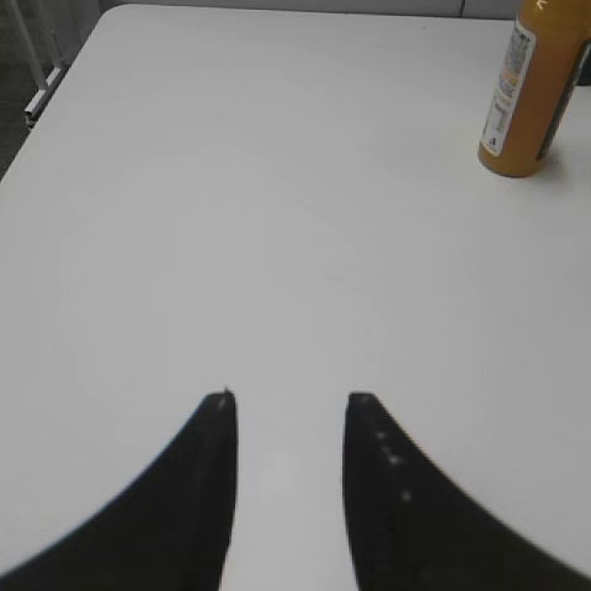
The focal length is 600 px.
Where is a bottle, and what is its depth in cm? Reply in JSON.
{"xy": [553, 33], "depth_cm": 40.6}
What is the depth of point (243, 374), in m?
0.392
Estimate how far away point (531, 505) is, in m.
0.331
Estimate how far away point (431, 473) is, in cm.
8.7
